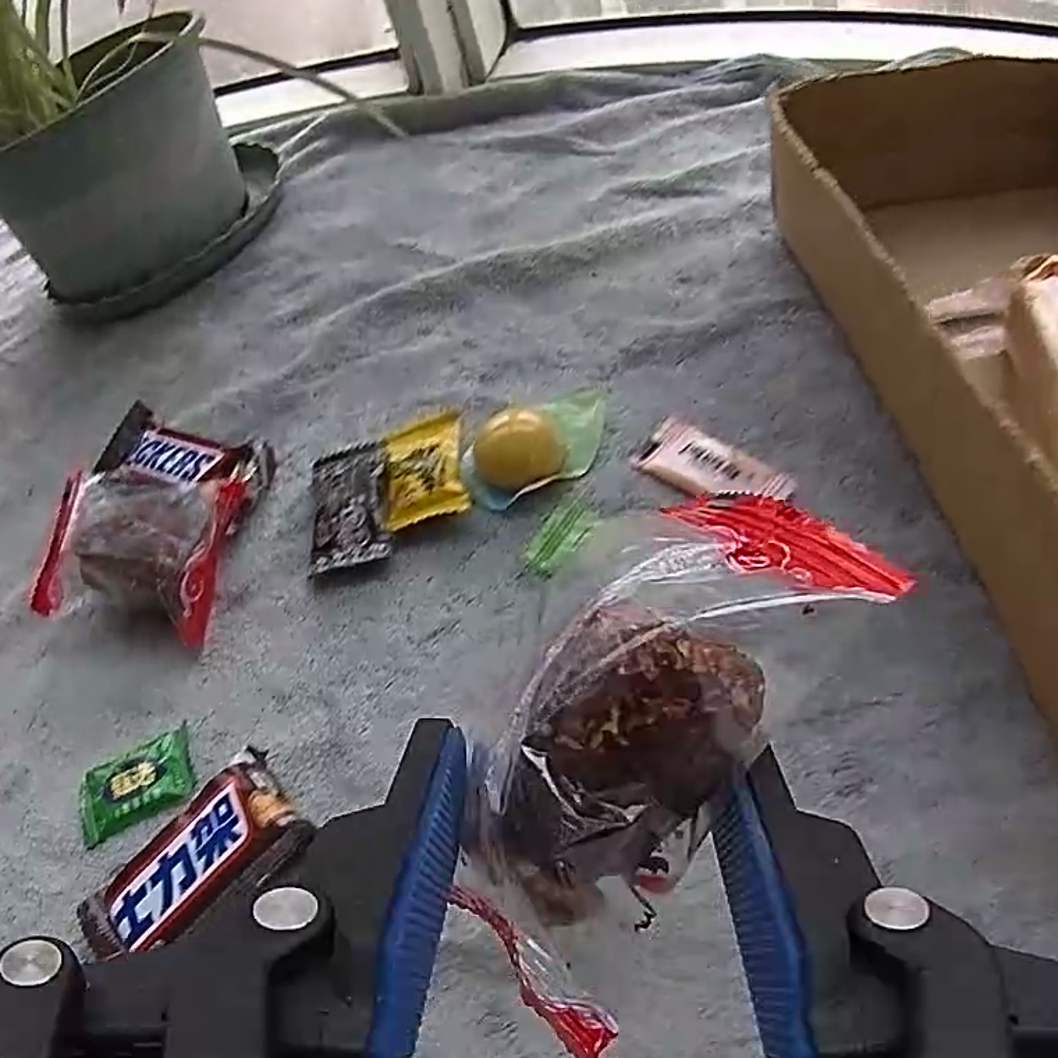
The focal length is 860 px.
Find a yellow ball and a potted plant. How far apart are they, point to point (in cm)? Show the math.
Yellow ball: pixel (515, 450), depth: about 25.7 cm
Potted plant: pixel (105, 155), depth: about 31.3 cm
Offset in the image plane: about 23.8 cm
Depth offset = 31.3 - 25.7 = 5.6 cm
Straight-line distance = sqrt(offset in the image plane^2 + depth offset^2) = sqrt(23.8^2 + 5.6^2) = 24.4 cm
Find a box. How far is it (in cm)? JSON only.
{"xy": [925, 180], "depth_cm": 30.9}
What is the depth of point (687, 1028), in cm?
16.4
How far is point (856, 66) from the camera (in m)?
0.394
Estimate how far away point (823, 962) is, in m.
0.071
